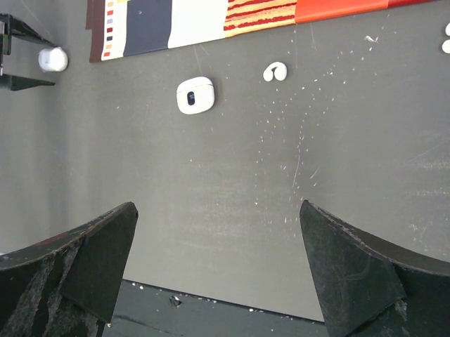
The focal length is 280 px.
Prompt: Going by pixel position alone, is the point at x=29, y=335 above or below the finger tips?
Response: Below

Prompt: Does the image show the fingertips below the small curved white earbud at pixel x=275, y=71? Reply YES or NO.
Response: YES

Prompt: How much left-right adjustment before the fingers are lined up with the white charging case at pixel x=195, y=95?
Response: Left by 3.4 centimeters

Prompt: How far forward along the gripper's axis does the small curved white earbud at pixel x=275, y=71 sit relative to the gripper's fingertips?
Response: 21.6 centimeters

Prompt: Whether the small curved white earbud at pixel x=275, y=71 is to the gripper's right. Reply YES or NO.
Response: YES

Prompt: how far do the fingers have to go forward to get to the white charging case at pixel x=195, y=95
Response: 22.4 centimeters

